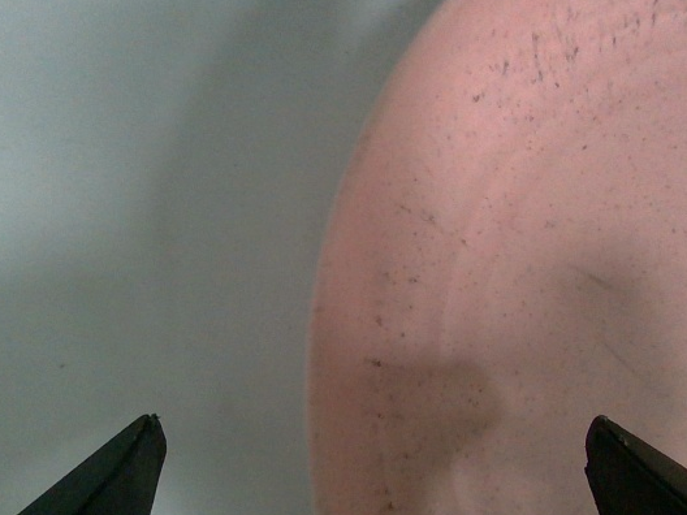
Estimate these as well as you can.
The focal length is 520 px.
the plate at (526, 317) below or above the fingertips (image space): above
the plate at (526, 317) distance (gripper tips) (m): 0.050
